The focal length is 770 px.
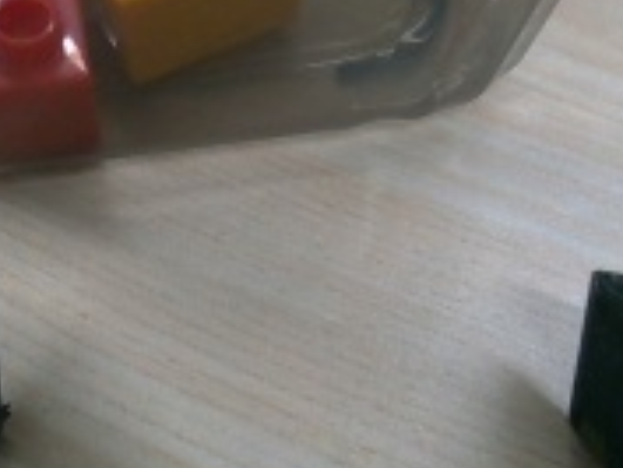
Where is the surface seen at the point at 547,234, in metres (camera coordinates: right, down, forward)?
(0.036, 0.000, 0.123)

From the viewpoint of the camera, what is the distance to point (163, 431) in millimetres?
100

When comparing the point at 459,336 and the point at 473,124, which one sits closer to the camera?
the point at 459,336

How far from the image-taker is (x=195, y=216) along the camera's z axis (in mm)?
118

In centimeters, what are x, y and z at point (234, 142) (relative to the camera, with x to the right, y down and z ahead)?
(-1.3, -1.5, 12.6)

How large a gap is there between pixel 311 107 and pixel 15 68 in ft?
0.16

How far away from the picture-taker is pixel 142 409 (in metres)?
0.10

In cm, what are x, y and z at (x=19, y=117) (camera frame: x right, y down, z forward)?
(-4.2, -1.7, 10.5)

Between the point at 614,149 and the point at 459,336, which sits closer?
the point at 459,336

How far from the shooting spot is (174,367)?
105mm

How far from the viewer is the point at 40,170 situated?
11.9cm

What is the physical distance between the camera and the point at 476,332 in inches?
4.45

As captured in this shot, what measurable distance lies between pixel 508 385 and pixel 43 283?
0.07 meters

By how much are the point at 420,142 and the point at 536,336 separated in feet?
0.12

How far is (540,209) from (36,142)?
7.9 cm

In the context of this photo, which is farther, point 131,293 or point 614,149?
point 614,149

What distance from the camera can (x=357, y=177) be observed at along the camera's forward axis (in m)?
0.12

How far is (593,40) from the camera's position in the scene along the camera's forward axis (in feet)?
0.48

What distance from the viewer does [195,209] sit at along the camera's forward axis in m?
0.12

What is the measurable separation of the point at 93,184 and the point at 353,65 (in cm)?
4.9
